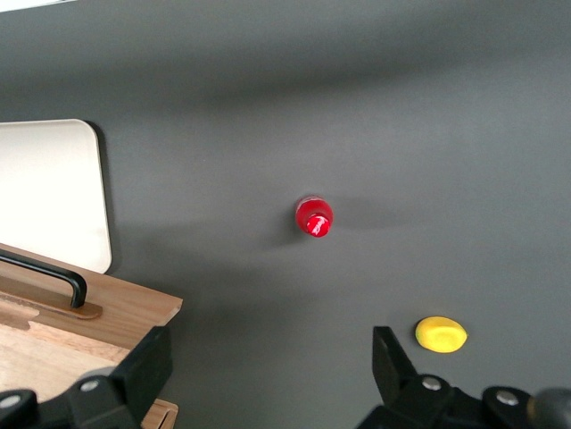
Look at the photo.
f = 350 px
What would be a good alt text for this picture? A robot gripper above a gray surface with a small red item, a yellow lemon-shaped object, a white panel and a wooden piece with a handle.
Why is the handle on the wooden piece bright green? The handle is actually black, not green.
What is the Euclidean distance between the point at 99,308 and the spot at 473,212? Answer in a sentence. Going straight from the point at 99,308 to the spot at 473,212 covers 577 mm.
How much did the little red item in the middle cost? Can't tell from the photo.
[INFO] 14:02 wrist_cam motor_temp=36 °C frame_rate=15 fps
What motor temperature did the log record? The log recorded a motor temperature of 36 °C.
